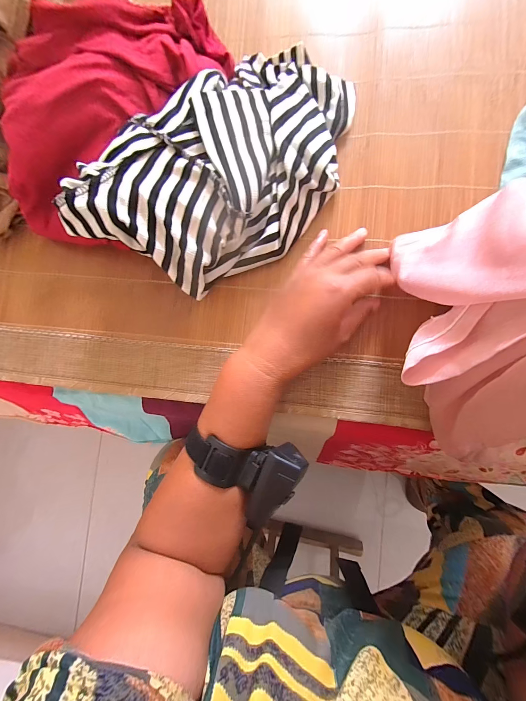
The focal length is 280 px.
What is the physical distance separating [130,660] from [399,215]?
15.79 inches

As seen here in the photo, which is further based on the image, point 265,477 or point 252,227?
point 252,227

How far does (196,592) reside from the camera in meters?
0.216

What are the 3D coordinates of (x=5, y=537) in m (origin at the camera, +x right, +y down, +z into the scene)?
(-0.891, 0.649, 0.967)

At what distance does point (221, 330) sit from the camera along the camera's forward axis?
302 millimetres

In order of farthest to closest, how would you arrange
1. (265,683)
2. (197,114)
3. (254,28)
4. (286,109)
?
1. (254,28)
2. (286,109)
3. (197,114)
4. (265,683)

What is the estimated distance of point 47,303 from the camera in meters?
0.323

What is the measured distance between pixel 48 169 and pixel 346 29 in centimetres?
34.8

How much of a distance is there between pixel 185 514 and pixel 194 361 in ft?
0.470

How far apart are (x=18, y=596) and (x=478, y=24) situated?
168.9 centimetres

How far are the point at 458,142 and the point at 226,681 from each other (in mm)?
482

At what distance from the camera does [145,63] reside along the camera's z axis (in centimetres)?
25.4

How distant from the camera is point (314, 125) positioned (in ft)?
0.880

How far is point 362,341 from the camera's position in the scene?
0.923ft

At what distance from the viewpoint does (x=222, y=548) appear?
24.5cm

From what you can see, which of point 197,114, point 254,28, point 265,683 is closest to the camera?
point 265,683

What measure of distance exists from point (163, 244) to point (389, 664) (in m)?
0.375

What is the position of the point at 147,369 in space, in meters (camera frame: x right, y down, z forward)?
(-0.126, 0.021, 0.303)

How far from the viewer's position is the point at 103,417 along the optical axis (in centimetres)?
40.1

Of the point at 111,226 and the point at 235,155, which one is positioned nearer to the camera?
the point at 111,226

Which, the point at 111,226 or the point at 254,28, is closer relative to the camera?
the point at 111,226

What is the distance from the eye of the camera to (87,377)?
31.1 cm

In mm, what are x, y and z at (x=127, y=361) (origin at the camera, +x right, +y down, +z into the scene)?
(-149, 12, 306)
